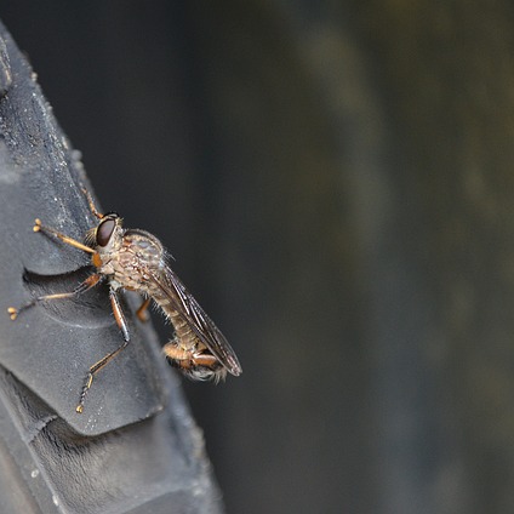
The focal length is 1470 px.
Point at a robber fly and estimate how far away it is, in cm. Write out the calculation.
Location: (155, 286)
Opposite edges: (34, 221), (238, 373)
Size in pixels = sqrt((238 - 34)^2 + (373 - 221)^2) = 254 px
Physical size: about 2.1 cm
Depth = focal length * physical size / size in pixels = 1470 * 2.1 / 254 = 12.2 cm
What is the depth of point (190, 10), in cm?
13.7
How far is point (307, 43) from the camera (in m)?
0.126
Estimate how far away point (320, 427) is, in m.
0.137
